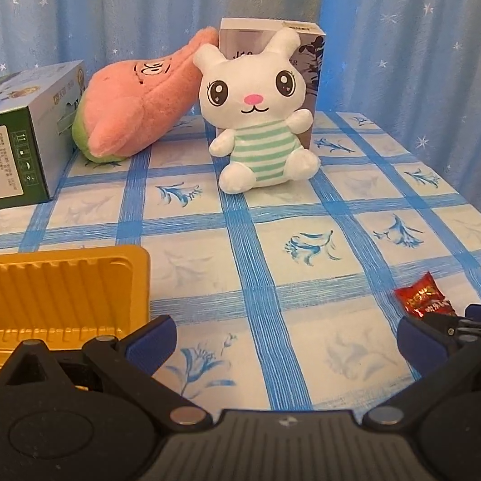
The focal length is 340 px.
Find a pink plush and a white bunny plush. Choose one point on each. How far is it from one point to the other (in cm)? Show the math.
Pink plush: at (131, 101), depth ≈ 36.5 cm
White bunny plush: at (252, 97), depth ≈ 33.9 cm
Offset across the image ≈ 15.7 cm
Depth offset = 36.5 - 33.9 = 2.6 cm
Straight-line distance = √(offset across the image² + depth offset²) = √(15.7² + 2.6²) = 15.9 cm
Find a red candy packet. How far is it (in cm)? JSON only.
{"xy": [421, 298], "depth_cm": 29.0}
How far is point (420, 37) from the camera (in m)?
0.543
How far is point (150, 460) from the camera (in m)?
0.046
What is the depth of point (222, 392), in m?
0.220
